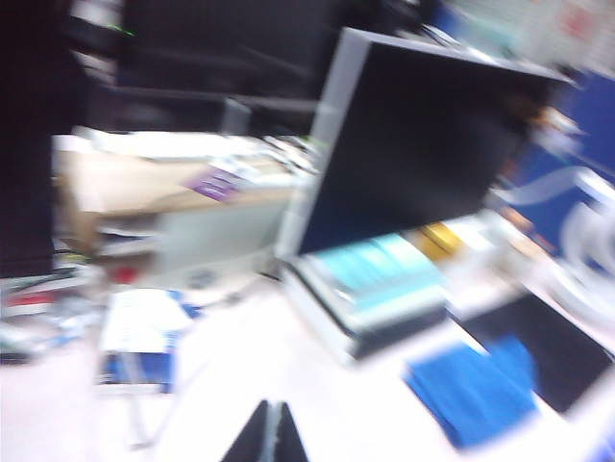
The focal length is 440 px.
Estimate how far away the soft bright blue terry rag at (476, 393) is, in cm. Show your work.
True size ~ 16.8 cm
Edge pixels: (460, 347), (492, 437)
Size in the image = sqrt((492 - 460)**2 + (437 - 347)**2) = 96 px
Distance = focal length * true size / size in the image = 440 * 16.8 / 96 = 77.0 cm
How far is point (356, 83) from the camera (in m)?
0.497
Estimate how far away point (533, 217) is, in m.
1.275
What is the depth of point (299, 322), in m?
0.793
